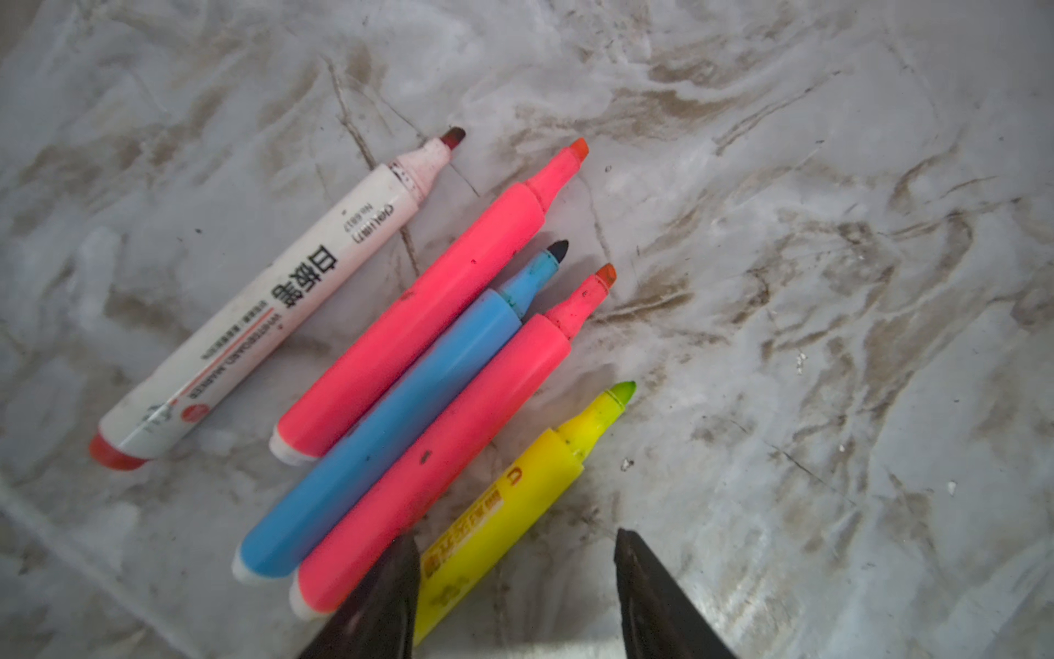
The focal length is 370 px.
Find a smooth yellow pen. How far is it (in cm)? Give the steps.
Location: (501, 514)
Opposite edges: (493, 484), (534, 523)
Size in pixels = √((534 − 493)² + (523 − 484)²) = 57 px
Physical size ≈ 1.5 cm
Distance from the camera = focal length × physical size ÷ size in pixels = 370 × 1.5 ÷ 57 = 9.7 cm
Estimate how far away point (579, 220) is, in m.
0.121
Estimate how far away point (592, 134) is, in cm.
12.4
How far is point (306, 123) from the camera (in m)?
0.122
